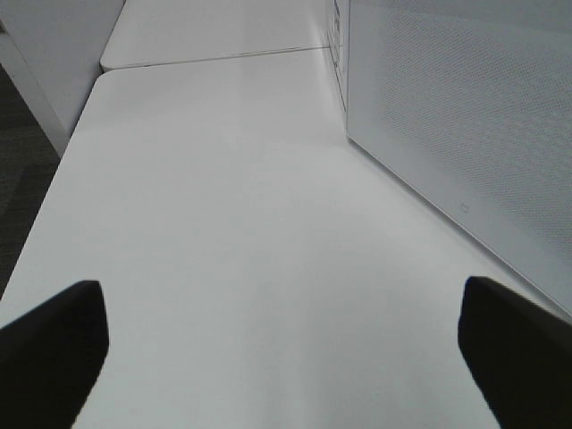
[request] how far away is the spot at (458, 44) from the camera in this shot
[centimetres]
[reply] 33.2 centimetres.
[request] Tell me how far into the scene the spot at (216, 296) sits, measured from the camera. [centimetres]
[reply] 41.3 centimetres.
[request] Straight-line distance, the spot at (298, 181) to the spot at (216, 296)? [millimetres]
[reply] 164 millimetres.
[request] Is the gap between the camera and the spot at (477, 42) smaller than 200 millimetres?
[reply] Nope.
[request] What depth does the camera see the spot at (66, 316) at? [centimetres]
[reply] 9.9 centimetres.
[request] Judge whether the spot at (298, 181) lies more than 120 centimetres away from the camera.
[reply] Nope.
